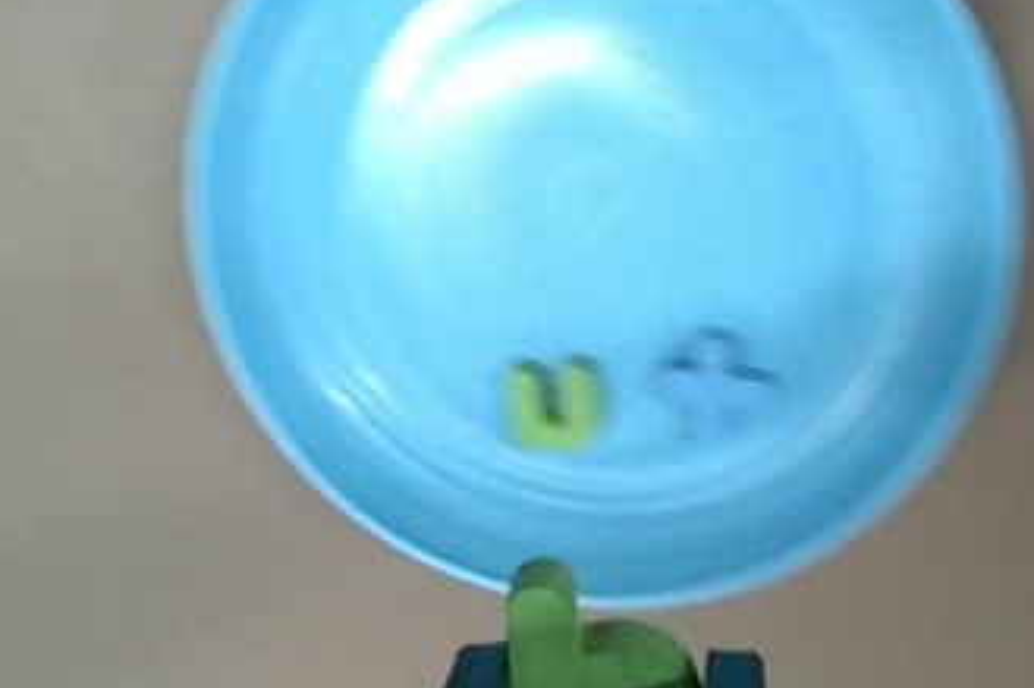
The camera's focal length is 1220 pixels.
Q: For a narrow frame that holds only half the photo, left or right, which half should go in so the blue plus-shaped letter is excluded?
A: left
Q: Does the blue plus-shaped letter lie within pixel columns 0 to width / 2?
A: no
